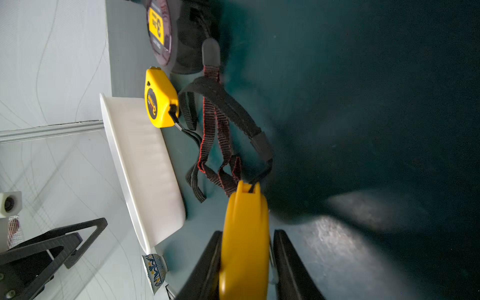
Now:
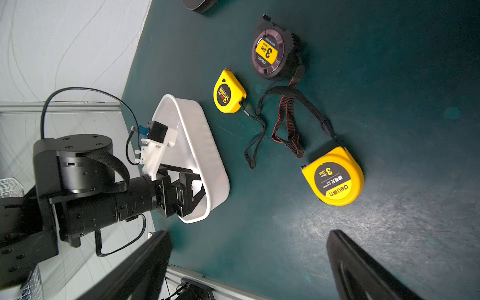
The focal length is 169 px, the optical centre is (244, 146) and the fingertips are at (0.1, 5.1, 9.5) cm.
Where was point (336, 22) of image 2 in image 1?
out of view
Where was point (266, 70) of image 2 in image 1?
[165, 58]
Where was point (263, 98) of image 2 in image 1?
[194, 103]
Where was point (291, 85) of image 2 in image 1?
[200, 78]
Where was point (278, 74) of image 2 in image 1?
[178, 61]
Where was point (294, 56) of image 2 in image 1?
[196, 24]
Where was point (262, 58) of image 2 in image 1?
[156, 39]
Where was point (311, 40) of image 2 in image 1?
out of view
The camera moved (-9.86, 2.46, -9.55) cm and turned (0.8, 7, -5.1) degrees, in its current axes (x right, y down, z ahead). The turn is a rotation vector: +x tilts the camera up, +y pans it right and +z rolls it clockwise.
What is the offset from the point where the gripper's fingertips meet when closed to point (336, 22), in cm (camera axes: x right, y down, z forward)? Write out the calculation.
Same point in image 1: out of view, so can't triangulate
Estimated depth ~ 19.0 cm
Right of the camera ~ 10.4 cm
Down from the camera ~ -13.0 cm
Offset = (right, down, depth) - fingertips = (10.4, -13.0, 19.0) - (0.1, 5.1, 9.5) = (10.3, -18.1, 9.5) cm
Would the fingertips close on that exact spot? no
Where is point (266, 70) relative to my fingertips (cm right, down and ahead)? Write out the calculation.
Same point in image 1: (165, 58)
Lens distortion: small
With the camera's turn undone = (165, 58) rotated by (-0.8, -7, 5.1) degrees = (148, 47)
Shift in x = 148 - 266 = -118 px
Pixels from centre = 148 - 244 = -96 px
Depth = (focal length * move right - pixels from centre * move ahead) / shift = (169 * (-9.86) - (-96) * (-9.55)) / (-118) = (-1666.34 - 916.8) / (-118) = -2583.14 / (-118) = 21.9 cm
Right of the camera ~ 2.9 cm
Down from the camera ~ -9.2 cm
Offset = (right, down, depth) - fingertips = (2.9, -9.2, 21.9) - (0.1, 5.1, 9.5) = (2.8, -14.3, 12.4) cm
Would the fingertips close on that exact spot? no
